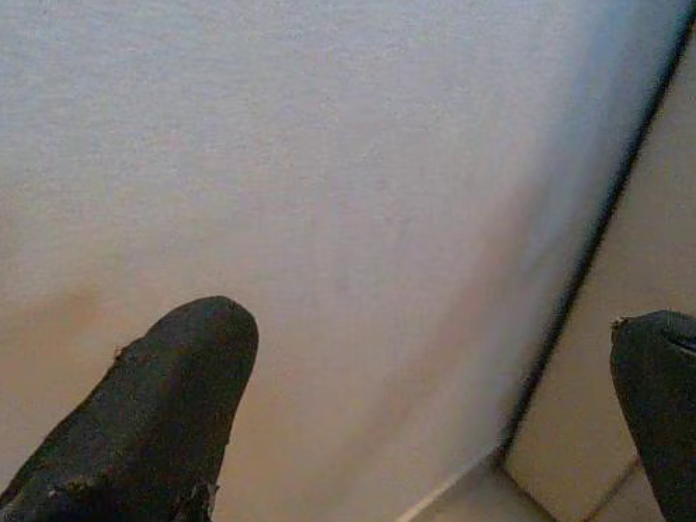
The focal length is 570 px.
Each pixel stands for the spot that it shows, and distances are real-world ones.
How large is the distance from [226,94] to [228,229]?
0.053 metres

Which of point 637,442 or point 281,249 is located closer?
point 637,442

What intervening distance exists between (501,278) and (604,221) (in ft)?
0.444

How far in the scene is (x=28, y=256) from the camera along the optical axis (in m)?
0.176

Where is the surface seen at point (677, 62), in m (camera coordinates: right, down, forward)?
(0.226, -0.136, 0.383)

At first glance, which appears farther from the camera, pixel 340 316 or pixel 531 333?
pixel 531 333

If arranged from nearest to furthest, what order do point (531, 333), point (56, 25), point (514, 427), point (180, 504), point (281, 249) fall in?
point (180, 504) < point (56, 25) < point (281, 249) < point (531, 333) < point (514, 427)

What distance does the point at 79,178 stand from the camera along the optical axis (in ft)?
0.567

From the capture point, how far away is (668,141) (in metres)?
0.410

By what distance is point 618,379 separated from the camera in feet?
0.317

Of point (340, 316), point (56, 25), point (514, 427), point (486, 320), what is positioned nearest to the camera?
point (56, 25)

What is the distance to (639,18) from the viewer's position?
0.333m

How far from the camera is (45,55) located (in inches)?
5.89

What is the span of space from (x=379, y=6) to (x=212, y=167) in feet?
0.270

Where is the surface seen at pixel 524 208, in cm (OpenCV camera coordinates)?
(12.1, -3.6, 38.7)

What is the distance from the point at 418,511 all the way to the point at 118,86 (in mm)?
714

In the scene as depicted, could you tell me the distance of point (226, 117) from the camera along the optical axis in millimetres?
193

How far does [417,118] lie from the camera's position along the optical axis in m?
0.259

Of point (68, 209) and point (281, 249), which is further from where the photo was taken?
point (281, 249)

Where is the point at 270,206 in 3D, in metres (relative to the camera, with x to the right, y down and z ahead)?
(-0.030, -0.021, 0.230)

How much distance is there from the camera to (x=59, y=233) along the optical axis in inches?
7.01

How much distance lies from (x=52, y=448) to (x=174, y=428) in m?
0.013

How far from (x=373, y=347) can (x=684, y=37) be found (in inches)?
11.46
